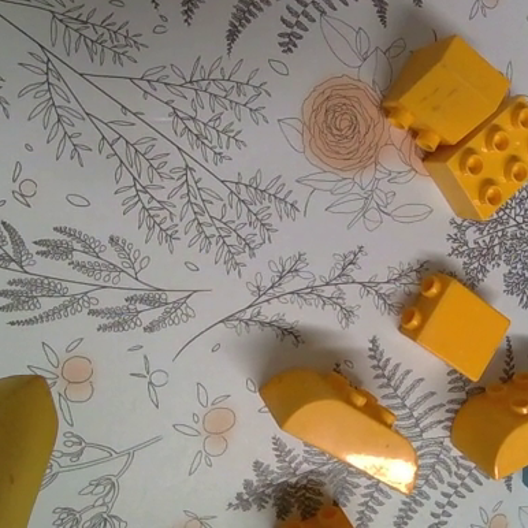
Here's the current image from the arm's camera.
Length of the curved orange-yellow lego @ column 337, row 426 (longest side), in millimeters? 64
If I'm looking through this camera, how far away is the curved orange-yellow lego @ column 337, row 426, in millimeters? 193
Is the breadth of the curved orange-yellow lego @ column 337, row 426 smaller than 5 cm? yes
